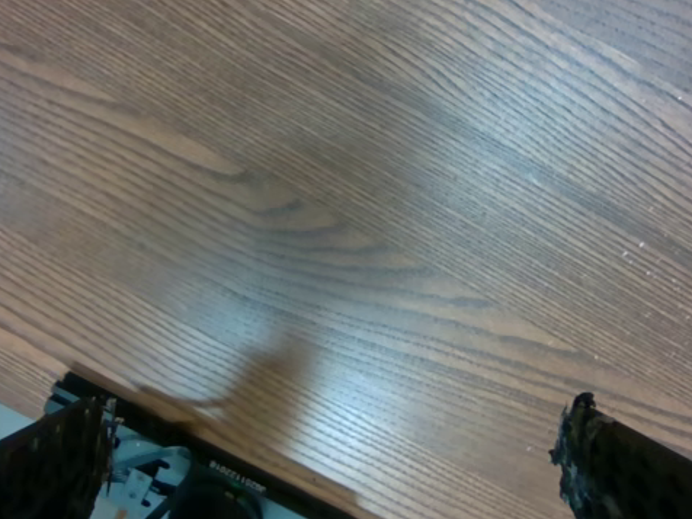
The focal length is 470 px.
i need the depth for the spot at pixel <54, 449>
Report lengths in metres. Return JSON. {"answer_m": 0.078}
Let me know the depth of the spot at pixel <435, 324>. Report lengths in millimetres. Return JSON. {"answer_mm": 324}
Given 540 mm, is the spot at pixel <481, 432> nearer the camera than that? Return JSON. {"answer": true}
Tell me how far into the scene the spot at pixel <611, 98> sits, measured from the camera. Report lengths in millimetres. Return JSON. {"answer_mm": 276}
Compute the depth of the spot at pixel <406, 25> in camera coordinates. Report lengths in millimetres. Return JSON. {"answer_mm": 275}
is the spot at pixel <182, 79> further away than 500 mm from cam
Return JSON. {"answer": false}
